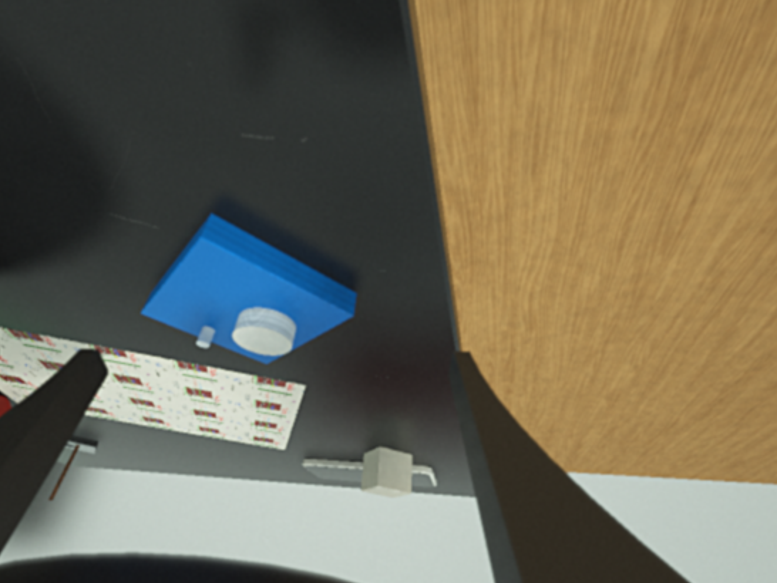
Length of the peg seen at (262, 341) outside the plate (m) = 0.010m
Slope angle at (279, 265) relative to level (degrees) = 90 degrees
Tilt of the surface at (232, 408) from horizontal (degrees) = 0 degrees
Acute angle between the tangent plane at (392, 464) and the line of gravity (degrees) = 0 degrees
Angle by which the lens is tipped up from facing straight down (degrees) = 55 degrees
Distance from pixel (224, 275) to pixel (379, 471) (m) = 0.309m
